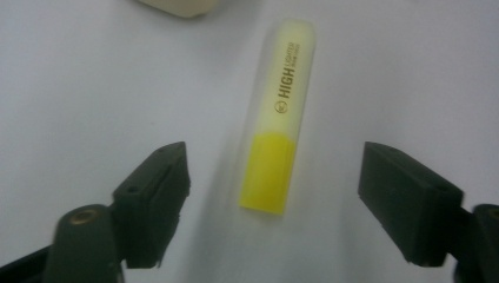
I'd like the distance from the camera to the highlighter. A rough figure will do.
14 centimetres
